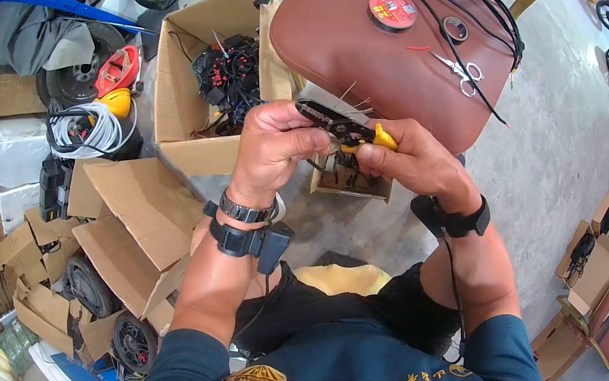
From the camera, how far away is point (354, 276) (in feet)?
1.828

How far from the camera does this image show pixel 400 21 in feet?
0.835

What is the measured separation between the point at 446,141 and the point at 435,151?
11.4 cm

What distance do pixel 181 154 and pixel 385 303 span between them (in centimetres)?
60.3

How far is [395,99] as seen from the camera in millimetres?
292

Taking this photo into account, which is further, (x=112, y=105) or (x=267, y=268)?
(x=112, y=105)

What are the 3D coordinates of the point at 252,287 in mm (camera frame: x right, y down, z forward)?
(-88, 165, 372)

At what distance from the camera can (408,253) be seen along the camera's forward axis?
803mm

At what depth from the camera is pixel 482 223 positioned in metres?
0.216

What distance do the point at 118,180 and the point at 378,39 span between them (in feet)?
2.506

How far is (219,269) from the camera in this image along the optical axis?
278 mm

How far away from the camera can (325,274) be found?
0.581m

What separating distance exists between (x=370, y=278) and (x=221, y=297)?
0.406 m

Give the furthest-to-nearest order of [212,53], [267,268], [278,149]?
[212,53], [267,268], [278,149]

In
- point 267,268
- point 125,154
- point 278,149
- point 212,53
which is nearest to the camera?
point 278,149

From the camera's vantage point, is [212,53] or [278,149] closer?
[278,149]

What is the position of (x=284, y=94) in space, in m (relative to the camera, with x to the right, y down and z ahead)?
(-0.050, -0.246, 0.573)

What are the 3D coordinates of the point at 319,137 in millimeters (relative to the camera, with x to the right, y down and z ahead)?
(14, -51, 224)

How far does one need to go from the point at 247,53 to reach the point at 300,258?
72.7cm

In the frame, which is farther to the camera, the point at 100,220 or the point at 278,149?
the point at 100,220

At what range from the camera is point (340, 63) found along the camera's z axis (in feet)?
0.961

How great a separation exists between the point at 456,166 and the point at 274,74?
46.7cm

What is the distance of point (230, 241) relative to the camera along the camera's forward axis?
0.272m
